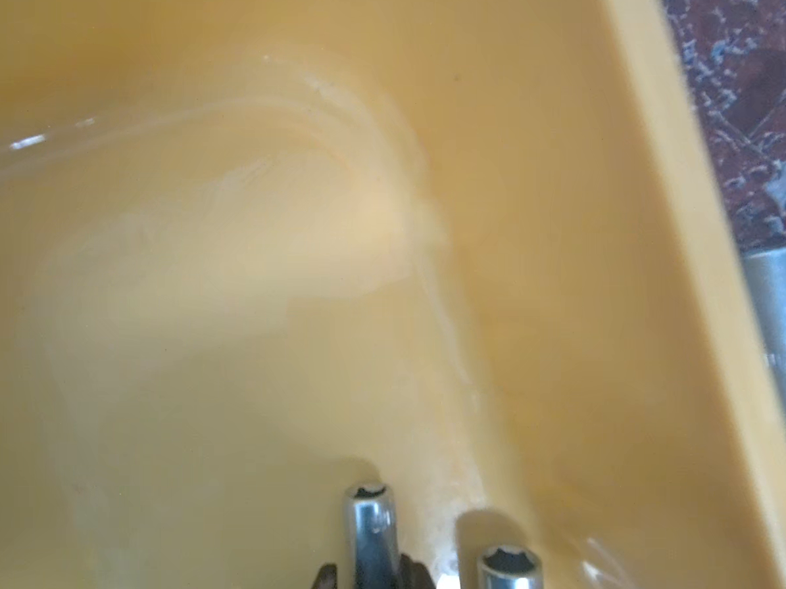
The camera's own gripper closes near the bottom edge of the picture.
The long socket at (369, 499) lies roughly 16 millimeters from the fingertips.
